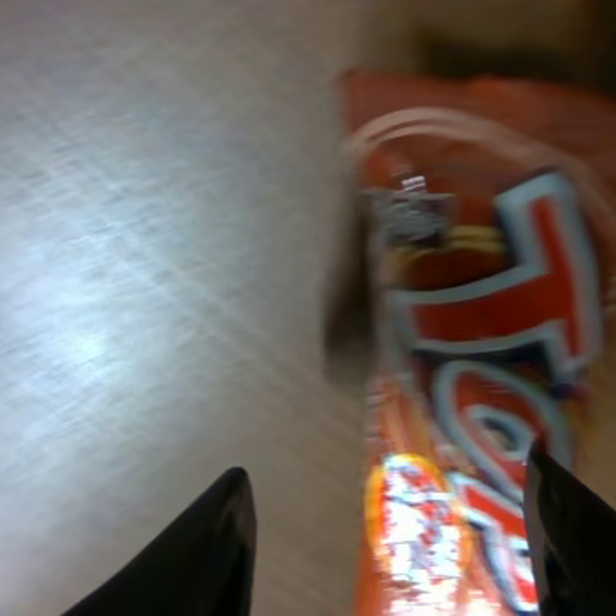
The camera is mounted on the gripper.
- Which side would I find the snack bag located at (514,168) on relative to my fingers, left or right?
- Right.
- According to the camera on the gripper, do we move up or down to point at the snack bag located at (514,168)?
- Up.
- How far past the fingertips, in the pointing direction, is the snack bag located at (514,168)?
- 1.6 centimeters.
